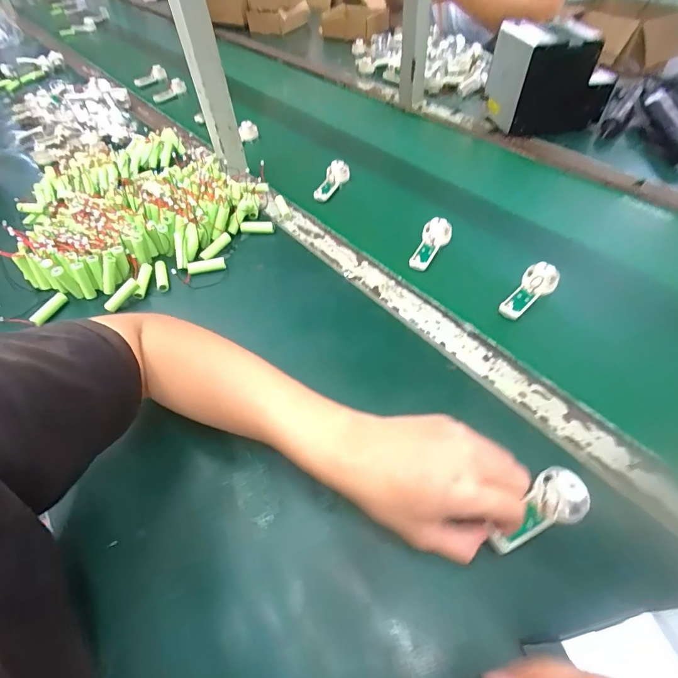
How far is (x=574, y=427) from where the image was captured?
1.227 ft

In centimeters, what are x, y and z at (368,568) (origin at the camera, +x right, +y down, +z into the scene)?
(2.3, 18.4, 31.6)

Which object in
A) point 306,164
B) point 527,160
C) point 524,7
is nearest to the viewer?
point 527,160

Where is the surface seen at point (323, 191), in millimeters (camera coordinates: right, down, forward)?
(-26, -247, 658)

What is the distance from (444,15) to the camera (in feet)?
3.636

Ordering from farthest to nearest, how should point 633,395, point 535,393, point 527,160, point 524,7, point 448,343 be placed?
point 524,7 > point 527,160 > point 633,395 > point 448,343 > point 535,393

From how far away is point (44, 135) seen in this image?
2.800ft

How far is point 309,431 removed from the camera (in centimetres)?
30.3

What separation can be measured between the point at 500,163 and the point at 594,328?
35.8cm

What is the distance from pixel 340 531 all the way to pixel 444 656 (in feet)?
0.361

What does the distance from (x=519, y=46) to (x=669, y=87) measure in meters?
0.384

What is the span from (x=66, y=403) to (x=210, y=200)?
1.348 feet

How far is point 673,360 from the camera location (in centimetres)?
57.3

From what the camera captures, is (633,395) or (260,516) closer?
(260,516)

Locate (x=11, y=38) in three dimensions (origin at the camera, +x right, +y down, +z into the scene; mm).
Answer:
(-1208, -1108, 1451)

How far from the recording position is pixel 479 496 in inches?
9.79

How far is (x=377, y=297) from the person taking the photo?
1.629 feet

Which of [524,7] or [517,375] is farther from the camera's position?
[524,7]

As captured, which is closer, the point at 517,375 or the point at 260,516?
the point at 260,516

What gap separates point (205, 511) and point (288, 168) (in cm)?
75.6

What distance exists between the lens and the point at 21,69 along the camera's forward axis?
3.751ft

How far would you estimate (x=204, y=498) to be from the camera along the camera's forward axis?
0.355 m

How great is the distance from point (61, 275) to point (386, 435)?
470 mm
